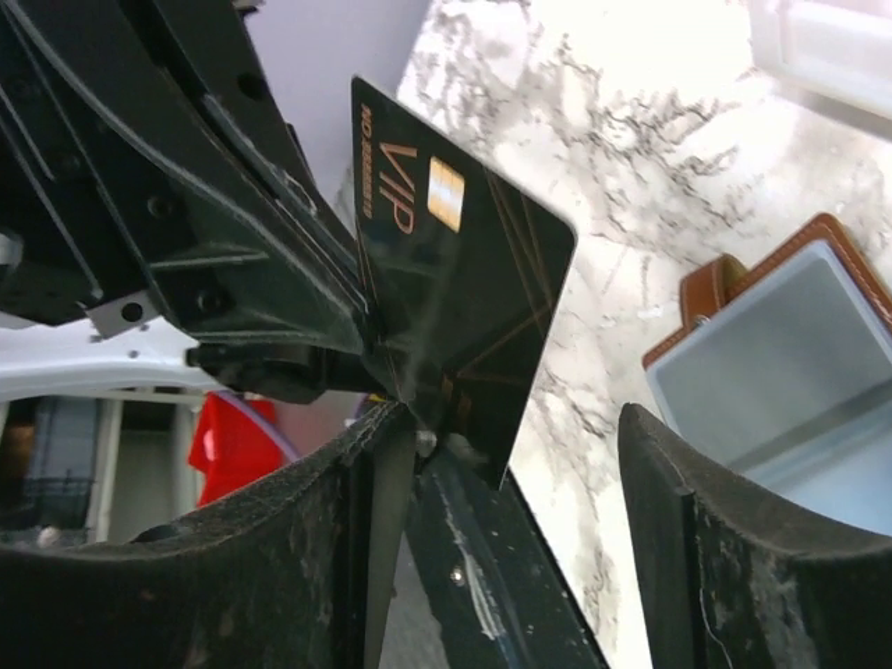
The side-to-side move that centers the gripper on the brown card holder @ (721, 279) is 8.1cm right.
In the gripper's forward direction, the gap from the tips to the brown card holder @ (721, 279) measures 9.5cm.
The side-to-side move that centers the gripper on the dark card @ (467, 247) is 0.7cm left.
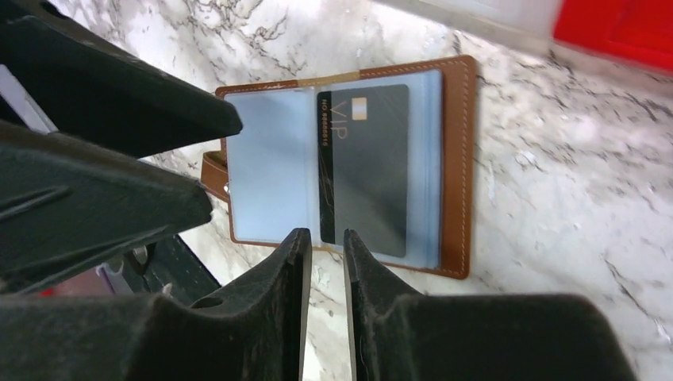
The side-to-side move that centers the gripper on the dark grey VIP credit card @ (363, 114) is 1.8cm right.
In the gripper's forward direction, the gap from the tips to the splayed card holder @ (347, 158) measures 5.1cm.
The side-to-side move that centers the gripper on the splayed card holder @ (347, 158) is 1.0cm right.
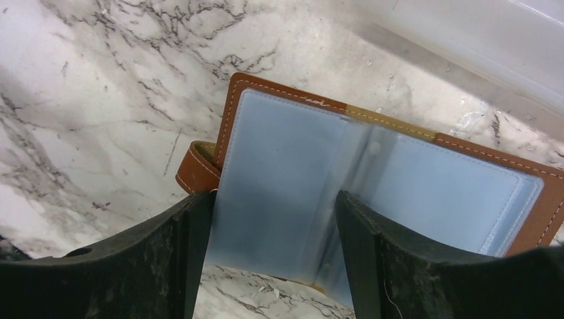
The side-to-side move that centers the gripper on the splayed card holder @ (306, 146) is 1.6cm right.
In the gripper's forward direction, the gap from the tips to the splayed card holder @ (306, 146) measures 0.8cm.
